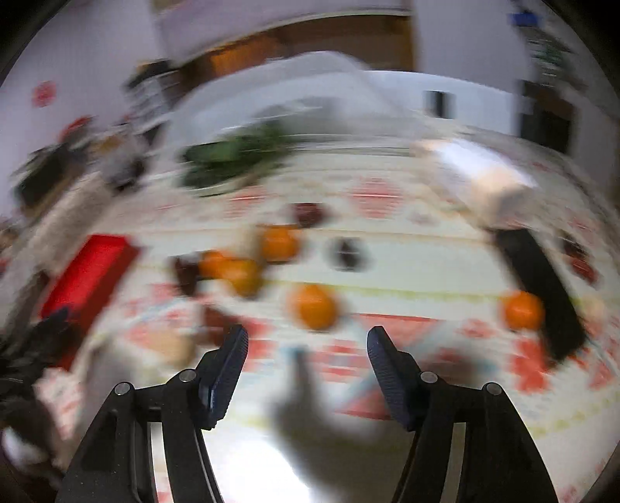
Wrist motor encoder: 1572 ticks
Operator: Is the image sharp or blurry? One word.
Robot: Blurry
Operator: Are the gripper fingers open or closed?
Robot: Open, with a wide gap
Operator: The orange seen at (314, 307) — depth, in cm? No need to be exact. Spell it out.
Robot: sixteen centimetres
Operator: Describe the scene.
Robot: A table with a patterned white and red covering holds several round orange fruits and some small dark items. Leafy greens sit towards the back near a large, pale, see-through dome, with a red container at the left and a long black object at the right. Two black gripper fingers reach in from the bottom.
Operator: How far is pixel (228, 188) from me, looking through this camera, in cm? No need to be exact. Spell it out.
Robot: thirty-five centimetres
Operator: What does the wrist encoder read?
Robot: 1572 ticks
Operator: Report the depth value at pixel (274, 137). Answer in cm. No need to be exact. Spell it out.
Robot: thirty-six centimetres
